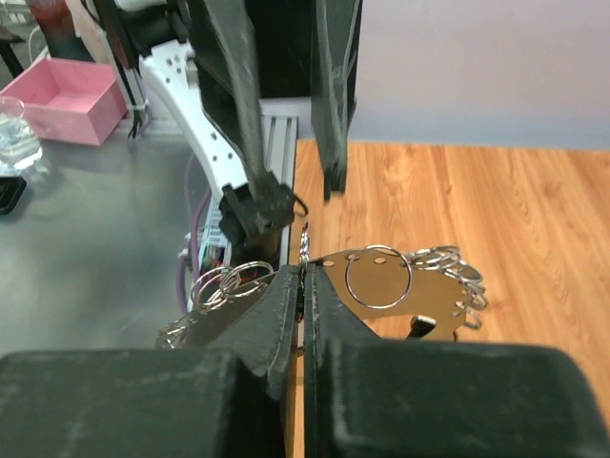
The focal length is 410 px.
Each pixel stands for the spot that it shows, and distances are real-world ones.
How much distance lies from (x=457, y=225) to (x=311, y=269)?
555mm

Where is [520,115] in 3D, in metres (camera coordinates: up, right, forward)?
(0.208, 0.398, 0.753)

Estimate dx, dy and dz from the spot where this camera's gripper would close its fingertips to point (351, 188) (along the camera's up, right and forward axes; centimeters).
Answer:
(8.4, 8.4, 53.2)

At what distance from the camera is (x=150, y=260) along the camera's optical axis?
1.933 feet

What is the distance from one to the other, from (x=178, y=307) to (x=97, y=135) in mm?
375

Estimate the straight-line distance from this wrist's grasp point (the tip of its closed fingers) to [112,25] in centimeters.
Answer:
44.5

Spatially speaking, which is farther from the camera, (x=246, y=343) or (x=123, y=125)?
(x=123, y=125)

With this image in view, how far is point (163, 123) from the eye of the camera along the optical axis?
77.1 cm

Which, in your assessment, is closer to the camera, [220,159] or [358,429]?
[358,429]

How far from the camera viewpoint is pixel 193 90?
48.1cm

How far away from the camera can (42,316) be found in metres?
0.53

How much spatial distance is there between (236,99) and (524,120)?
774mm

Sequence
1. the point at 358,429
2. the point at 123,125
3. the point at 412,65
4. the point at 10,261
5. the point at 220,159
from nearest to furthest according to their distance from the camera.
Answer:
the point at 358,429 < the point at 220,159 < the point at 10,261 < the point at 412,65 < the point at 123,125

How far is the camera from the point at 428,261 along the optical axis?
0.470ft

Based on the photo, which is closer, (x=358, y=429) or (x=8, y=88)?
(x=358, y=429)

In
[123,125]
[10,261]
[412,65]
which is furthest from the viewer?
[123,125]

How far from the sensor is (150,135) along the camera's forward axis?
0.75 meters

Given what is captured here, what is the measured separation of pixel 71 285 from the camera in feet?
1.84

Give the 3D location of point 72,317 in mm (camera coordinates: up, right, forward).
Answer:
(-117, -307, 535)

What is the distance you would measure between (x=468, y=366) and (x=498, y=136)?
2.821 feet

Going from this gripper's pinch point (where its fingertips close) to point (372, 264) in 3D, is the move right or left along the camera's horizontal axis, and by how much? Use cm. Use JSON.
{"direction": "right", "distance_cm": 3.0}

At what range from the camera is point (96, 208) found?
64.5 cm

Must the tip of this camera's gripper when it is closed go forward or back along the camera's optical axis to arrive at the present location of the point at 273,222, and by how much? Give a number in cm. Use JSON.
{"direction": "forward", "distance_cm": 33.0}

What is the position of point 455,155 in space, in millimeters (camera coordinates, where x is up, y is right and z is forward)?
(132, 269, 733)

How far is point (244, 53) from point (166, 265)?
0.49 m

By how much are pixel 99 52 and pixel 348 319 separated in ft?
2.96

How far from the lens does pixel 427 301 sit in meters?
0.14
